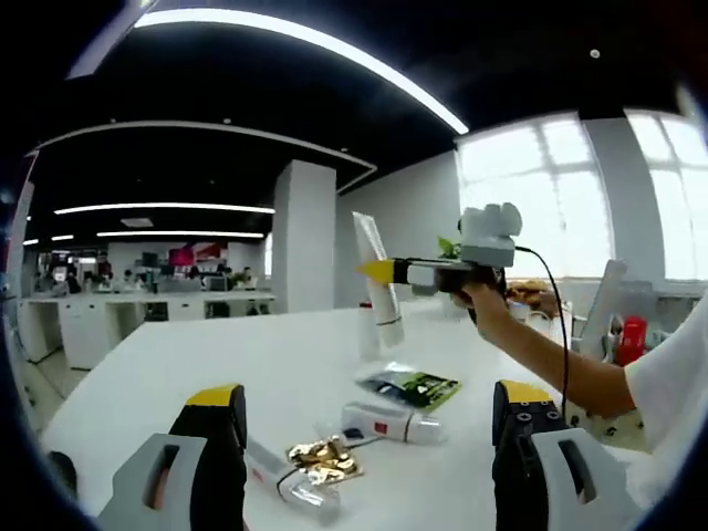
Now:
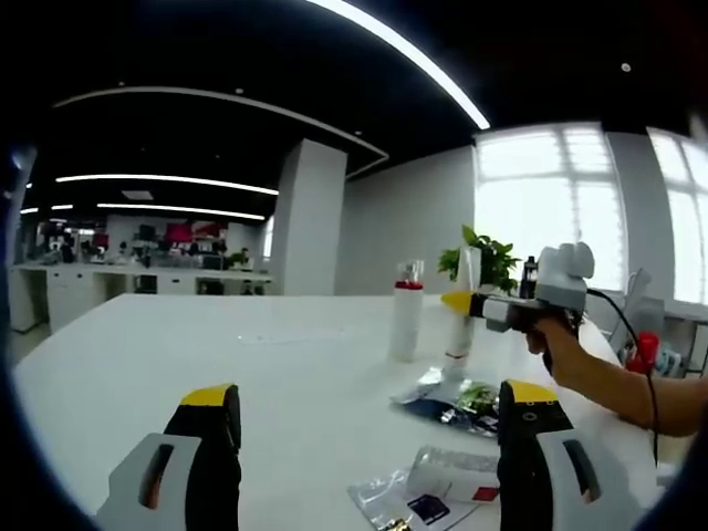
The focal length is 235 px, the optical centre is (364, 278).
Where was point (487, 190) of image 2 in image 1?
[471, 193]
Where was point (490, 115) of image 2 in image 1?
[468, 119]
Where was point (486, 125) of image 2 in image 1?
[464, 129]
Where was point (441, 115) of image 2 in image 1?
[422, 124]
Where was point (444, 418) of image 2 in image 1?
[382, 393]
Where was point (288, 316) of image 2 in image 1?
[289, 332]
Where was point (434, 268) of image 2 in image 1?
hidden
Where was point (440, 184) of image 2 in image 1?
[427, 191]
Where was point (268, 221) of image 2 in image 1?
[267, 239]
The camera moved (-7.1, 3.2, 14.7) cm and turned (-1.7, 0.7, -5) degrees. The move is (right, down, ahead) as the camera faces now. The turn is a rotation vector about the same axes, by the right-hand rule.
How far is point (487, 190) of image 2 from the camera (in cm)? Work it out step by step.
In image 1: (471, 193)
Lens distortion: too large to triangulate
Estimated depth ≈ 216.6 cm
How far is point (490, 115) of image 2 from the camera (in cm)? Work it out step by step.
In image 1: (468, 119)
Lens distortion: too large to triangulate
Estimated depth ≈ 186.7 cm
